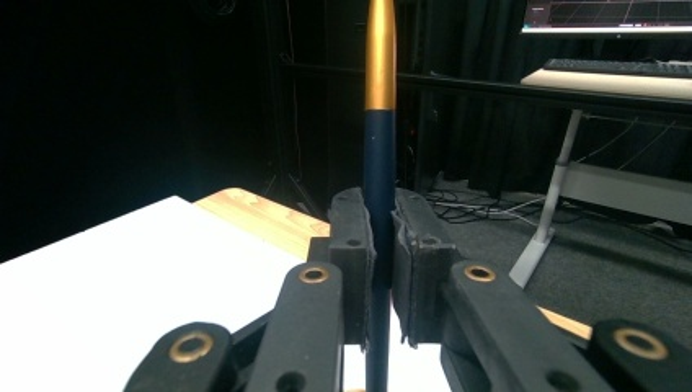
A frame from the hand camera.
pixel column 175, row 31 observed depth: 106.3 cm
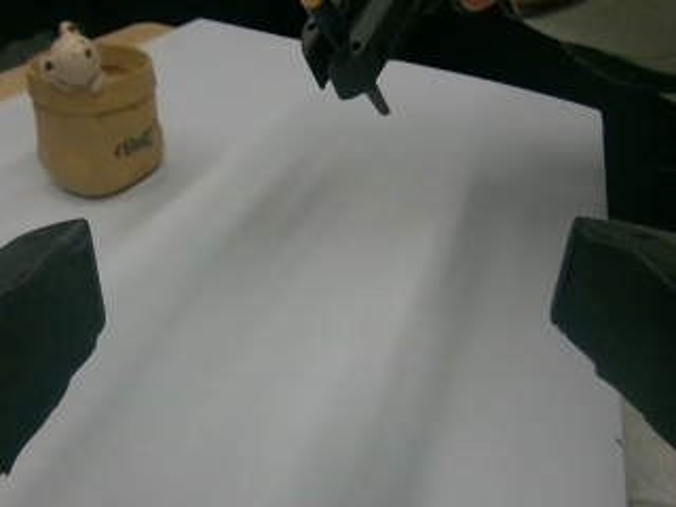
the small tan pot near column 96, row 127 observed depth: 26.8 cm
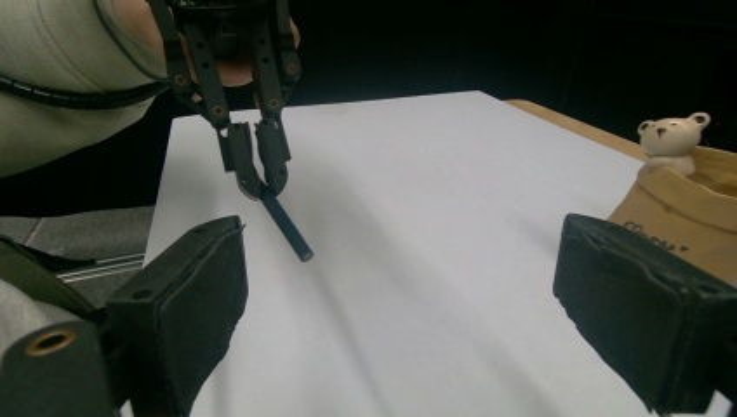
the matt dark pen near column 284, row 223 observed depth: 17.9 cm
